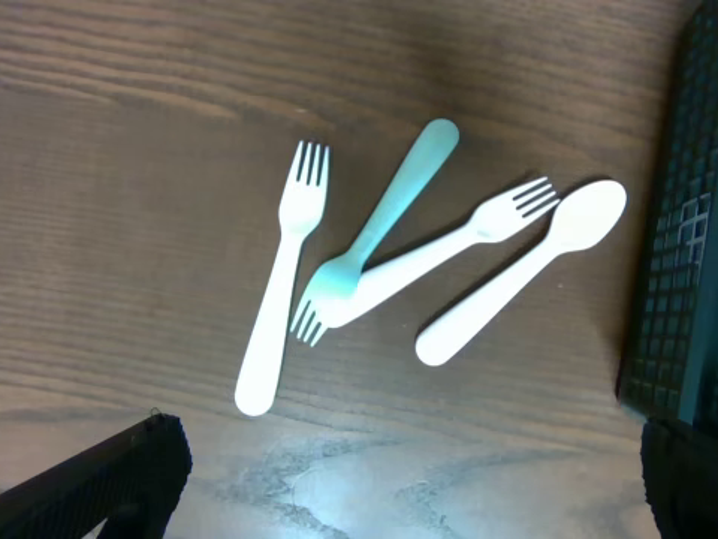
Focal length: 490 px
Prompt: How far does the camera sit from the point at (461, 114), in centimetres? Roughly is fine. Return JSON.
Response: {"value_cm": 30}

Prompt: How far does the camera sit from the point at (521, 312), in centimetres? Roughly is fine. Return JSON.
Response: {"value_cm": 29}

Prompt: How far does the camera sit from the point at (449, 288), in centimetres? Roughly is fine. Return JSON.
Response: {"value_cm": 29}

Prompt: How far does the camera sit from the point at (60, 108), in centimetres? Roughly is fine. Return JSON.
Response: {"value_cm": 31}

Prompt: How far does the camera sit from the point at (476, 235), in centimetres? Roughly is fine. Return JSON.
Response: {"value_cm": 29}

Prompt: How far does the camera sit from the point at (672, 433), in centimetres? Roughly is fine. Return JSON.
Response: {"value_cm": 8}

